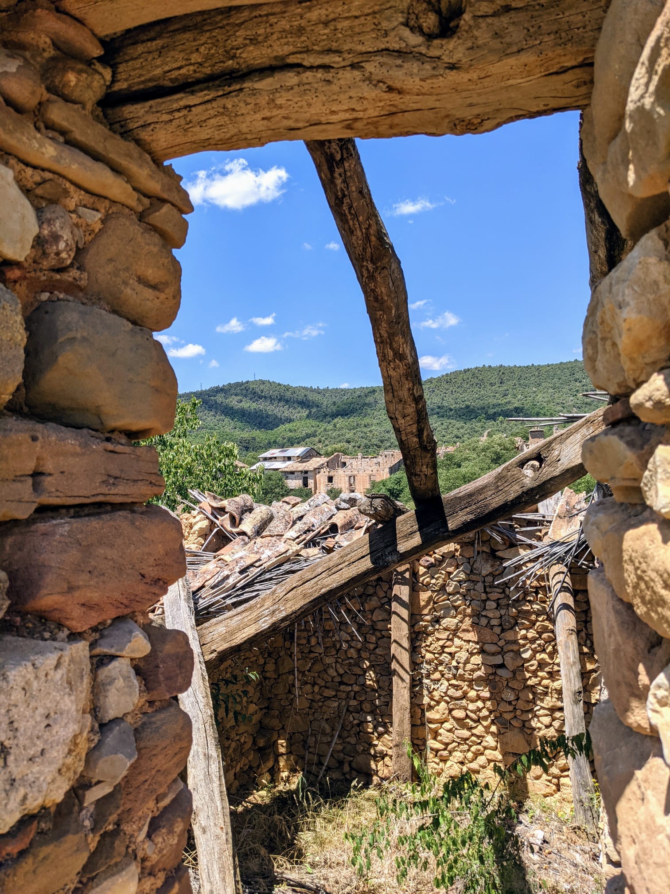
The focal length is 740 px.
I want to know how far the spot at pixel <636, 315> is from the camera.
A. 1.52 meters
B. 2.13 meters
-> A.
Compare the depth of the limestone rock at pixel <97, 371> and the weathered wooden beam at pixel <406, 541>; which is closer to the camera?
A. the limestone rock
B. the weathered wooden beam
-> A.
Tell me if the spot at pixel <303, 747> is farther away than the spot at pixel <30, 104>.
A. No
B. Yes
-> B.
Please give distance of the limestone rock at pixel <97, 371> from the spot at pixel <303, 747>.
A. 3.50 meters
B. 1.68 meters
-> A.
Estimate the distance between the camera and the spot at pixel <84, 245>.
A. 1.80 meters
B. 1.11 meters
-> A.
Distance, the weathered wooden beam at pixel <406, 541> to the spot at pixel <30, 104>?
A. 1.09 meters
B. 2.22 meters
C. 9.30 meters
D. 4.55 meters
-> B.
